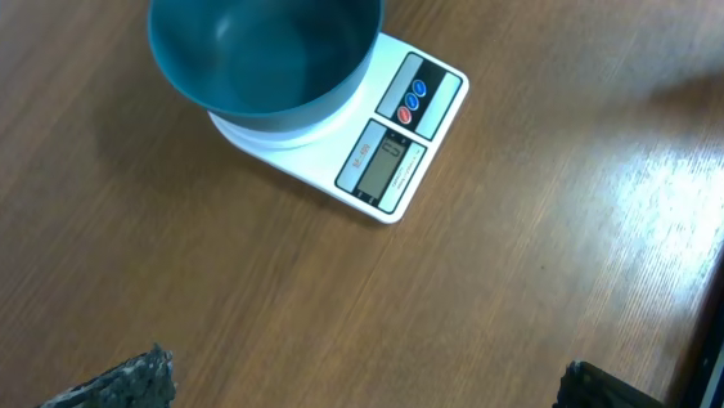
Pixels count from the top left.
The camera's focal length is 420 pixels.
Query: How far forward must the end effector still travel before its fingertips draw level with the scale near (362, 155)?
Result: ~27.6 centimeters
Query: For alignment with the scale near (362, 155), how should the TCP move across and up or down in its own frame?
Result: left: 0.9 centimeters / down: 2.5 centimeters
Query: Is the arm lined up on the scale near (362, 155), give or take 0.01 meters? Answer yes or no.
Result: no
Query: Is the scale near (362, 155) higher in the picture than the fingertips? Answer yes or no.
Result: yes
